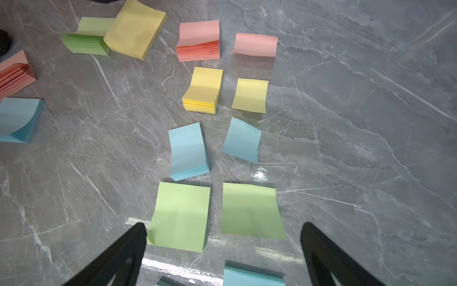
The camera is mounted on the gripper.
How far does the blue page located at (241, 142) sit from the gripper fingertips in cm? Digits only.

16.5

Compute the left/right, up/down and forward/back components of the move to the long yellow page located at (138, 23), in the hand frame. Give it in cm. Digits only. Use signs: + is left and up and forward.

(16.7, 13.7, 30.7)

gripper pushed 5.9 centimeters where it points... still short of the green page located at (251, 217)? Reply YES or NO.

YES

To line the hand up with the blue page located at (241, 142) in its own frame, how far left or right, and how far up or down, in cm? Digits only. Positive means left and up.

(-2.7, -2.8)

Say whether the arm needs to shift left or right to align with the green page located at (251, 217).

right

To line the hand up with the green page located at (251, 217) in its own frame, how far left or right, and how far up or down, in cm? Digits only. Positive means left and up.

(-3.7, -10.1)

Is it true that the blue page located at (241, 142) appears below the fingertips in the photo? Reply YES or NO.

NO

